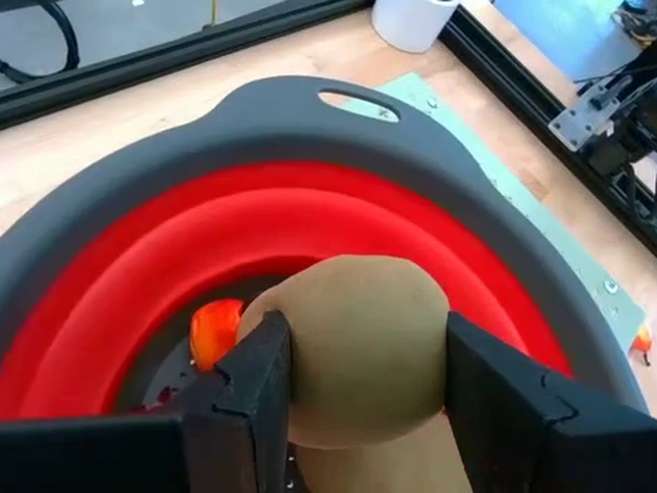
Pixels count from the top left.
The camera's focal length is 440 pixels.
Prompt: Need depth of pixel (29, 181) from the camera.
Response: Around 34.0 cm

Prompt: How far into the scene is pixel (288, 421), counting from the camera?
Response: Around 9.6 cm

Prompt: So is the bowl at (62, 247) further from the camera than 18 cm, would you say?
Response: No

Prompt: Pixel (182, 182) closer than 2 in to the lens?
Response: No

